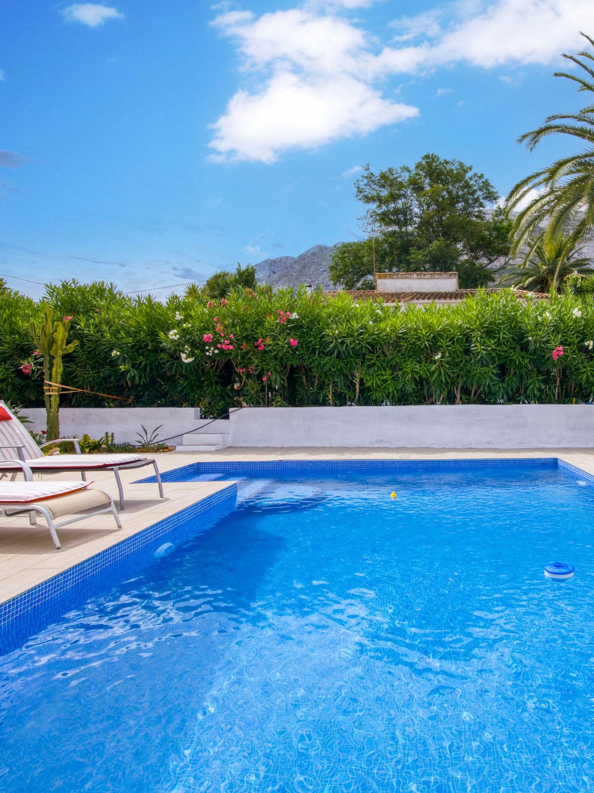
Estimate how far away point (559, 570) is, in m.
3.975
